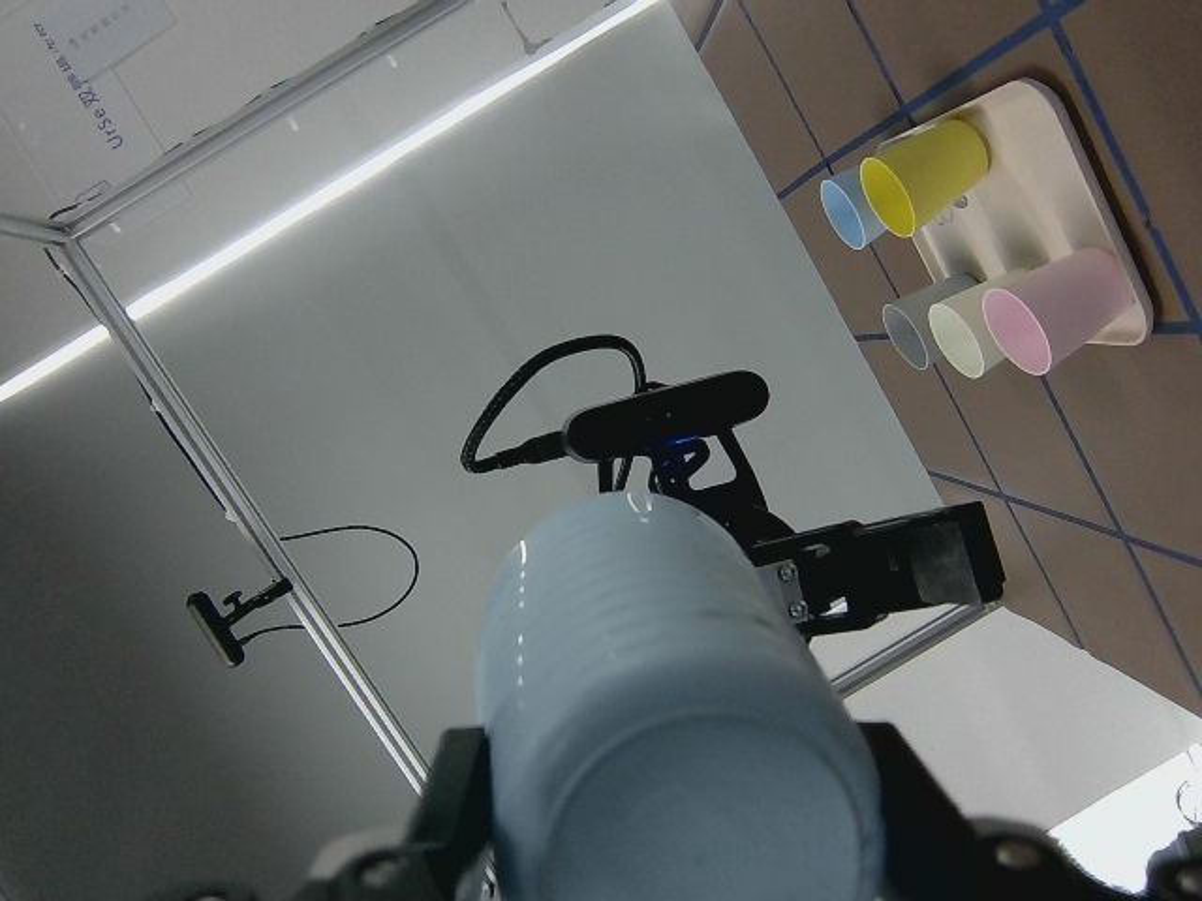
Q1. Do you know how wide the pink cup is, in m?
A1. About 0.064 m

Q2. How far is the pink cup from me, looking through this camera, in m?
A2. About 0.632 m

